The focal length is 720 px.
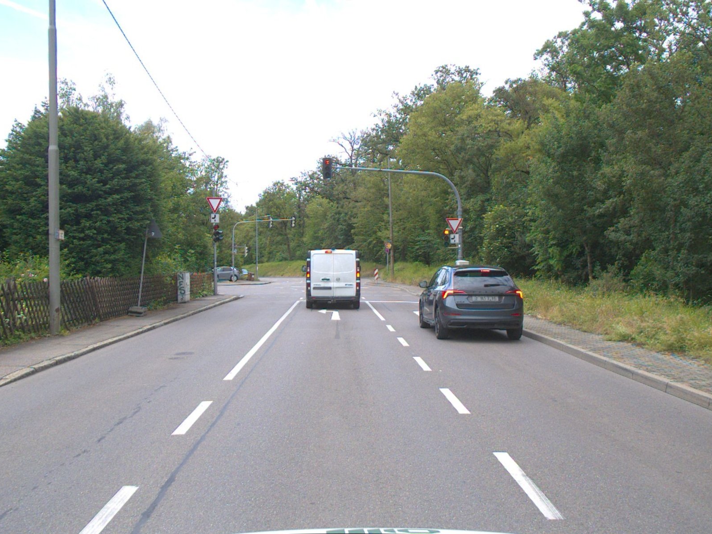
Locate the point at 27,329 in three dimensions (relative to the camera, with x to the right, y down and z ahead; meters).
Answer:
(-6.28, 1.13, 13.65)

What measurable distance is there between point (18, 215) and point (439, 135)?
35.6 metres

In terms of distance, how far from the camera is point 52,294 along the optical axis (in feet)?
48.3

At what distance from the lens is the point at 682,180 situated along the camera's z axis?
21268 millimetres

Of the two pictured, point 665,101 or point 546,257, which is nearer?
point 665,101

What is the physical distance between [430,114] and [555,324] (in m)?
35.4

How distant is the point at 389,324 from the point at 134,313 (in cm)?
735

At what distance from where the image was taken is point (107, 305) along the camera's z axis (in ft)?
59.9

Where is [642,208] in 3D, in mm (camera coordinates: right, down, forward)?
(9024, -1759, 22764)

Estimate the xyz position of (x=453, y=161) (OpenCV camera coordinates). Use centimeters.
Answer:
(682, -707, 5052)

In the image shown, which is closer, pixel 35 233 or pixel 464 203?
pixel 35 233

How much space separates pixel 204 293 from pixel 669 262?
19.0 m

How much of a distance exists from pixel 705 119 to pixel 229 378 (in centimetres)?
2060

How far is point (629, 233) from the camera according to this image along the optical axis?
27795 millimetres

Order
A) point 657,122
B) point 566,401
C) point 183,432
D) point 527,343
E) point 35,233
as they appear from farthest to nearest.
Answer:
point 657,122
point 35,233
point 527,343
point 566,401
point 183,432

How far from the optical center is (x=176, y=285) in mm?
24877

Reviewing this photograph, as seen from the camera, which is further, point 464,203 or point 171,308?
point 464,203

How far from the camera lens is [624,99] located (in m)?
24.2

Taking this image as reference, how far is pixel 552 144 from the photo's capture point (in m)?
29.3

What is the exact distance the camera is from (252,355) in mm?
12124

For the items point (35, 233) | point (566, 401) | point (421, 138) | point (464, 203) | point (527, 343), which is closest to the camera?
point (566, 401)

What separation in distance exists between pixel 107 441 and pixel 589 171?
25.6 m

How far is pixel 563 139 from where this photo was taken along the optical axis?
30.4m
